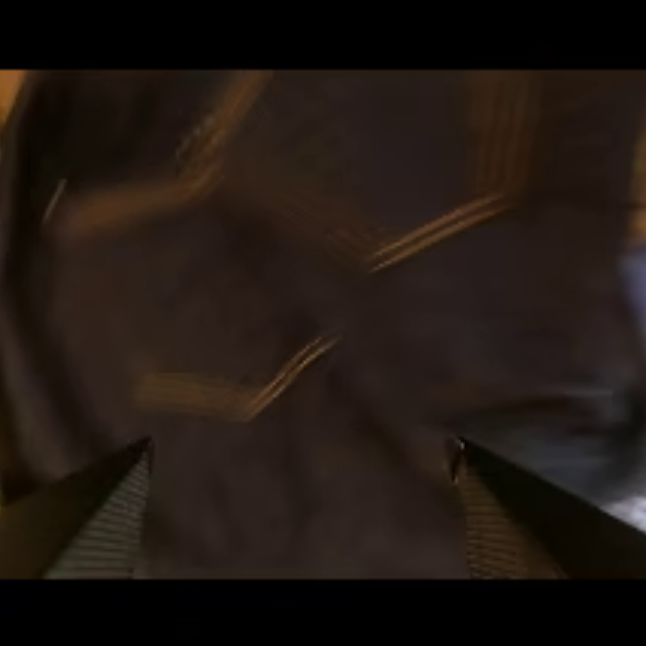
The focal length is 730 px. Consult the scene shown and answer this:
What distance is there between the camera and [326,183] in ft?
1.154

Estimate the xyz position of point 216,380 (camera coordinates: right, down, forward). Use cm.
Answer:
(-5.5, 3.0, 37.5)

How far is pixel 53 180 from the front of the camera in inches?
15.35

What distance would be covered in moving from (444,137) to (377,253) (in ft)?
0.197

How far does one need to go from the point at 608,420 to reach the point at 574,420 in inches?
0.53

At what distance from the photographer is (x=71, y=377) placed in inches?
15.44

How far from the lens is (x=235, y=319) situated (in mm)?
371

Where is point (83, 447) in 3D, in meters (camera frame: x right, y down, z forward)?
(-0.129, 0.067, 0.387)

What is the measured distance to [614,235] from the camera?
12.41 inches

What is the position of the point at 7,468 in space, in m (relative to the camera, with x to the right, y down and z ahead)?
(-0.176, 0.081, 0.399)

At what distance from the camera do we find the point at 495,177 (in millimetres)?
328

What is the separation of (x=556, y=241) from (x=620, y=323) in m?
0.044

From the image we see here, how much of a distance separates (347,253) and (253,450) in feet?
0.362

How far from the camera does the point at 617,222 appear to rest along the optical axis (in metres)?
0.315

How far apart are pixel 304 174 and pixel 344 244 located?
0.129ft

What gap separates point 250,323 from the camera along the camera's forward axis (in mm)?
368

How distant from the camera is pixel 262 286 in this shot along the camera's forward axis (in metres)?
0.366

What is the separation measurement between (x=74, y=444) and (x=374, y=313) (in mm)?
177
